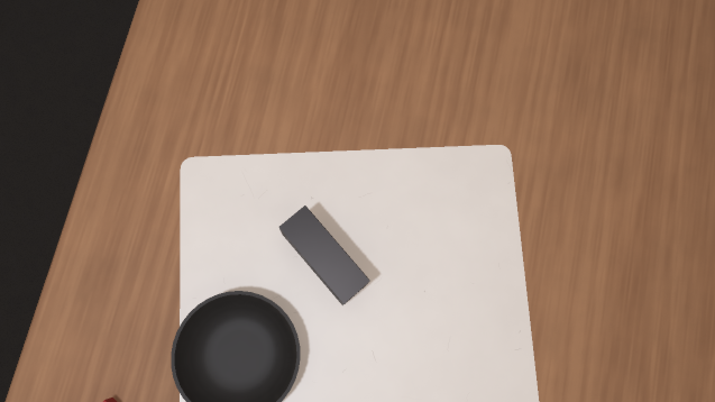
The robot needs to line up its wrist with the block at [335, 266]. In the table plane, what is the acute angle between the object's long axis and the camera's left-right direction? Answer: 49°
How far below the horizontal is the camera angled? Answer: 78°
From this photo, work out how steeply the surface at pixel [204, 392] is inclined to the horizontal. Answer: 43°
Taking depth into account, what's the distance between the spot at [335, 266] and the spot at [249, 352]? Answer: 10.9 cm
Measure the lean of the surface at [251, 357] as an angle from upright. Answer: 90°
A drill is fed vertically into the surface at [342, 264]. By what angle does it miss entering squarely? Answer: 0°
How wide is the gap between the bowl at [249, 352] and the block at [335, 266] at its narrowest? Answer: 4.1 cm
